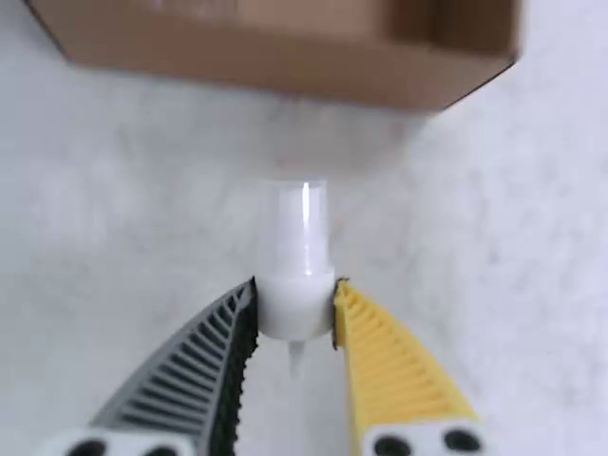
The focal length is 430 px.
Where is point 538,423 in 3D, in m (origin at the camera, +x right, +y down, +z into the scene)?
(0.128, 0.106, 0.233)

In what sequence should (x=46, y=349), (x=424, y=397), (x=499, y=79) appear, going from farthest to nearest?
(x=499, y=79)
(x=46, y=349)
(x=424, y=397)

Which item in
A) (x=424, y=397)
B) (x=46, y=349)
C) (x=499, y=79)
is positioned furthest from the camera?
(x=499, y=79)

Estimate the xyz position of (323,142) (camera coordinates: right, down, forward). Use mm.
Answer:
(11, -49, 242)

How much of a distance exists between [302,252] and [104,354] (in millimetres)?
123

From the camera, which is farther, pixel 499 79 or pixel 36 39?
pixel 499 79

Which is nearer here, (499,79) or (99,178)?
(99,178)

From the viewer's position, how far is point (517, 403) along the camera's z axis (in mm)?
234

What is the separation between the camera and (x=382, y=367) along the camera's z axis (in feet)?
0.314

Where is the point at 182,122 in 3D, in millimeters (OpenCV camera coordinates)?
(-63, -56, 225)

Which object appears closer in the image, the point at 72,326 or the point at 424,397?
the point at 424,397

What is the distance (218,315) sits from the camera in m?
0.112

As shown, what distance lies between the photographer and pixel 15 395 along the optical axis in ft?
0.607

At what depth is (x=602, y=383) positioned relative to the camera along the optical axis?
0.247 meters

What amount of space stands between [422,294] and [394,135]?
0.306 feet

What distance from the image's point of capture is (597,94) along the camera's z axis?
0.298m

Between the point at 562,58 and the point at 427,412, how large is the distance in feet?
1.004

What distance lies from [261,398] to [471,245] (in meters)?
0.142

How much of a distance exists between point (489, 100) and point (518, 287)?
0.118 metres

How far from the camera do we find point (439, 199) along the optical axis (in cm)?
24.7

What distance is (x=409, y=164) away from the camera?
24.9 centimetres

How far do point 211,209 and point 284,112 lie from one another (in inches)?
2.75

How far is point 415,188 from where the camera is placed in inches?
9.70
